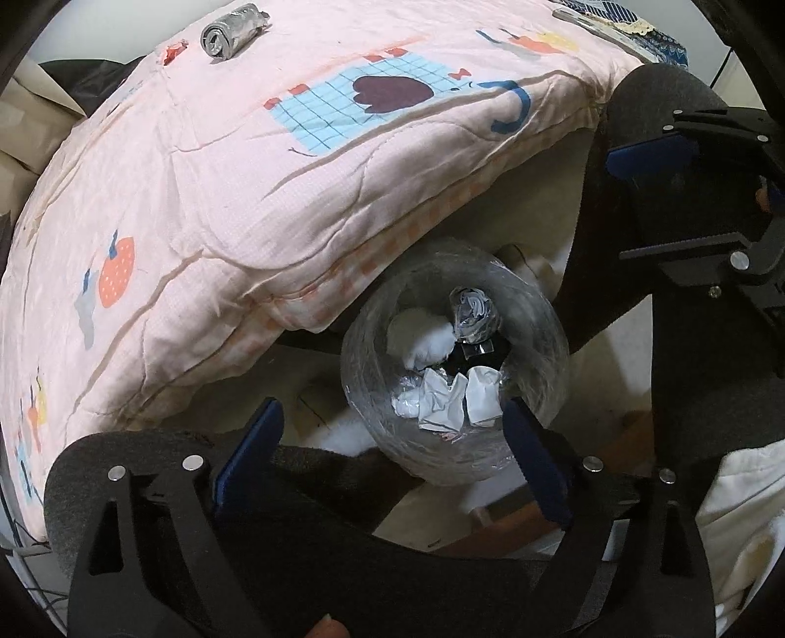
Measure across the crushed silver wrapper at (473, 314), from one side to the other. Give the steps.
True span ≈ 5.9 cm
Edge pixels: (454, 317), (497, 311)
Span in pixels = √((497 - 454)² + (317 - 311)²) = 43 px
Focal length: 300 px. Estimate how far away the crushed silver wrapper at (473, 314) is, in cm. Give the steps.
Distance from the camera = focal length · true span / span in pixels = 300 · 5.9 / 43 = 41.2 cm
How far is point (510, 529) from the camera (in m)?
0.24
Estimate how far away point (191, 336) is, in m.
0.13
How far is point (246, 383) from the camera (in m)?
0.49
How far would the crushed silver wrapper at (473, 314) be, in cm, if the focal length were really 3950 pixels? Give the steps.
Distance from the camera = focal length · true span / span in pixels = 3950 · 5.9 / 43 = 542.0 cm
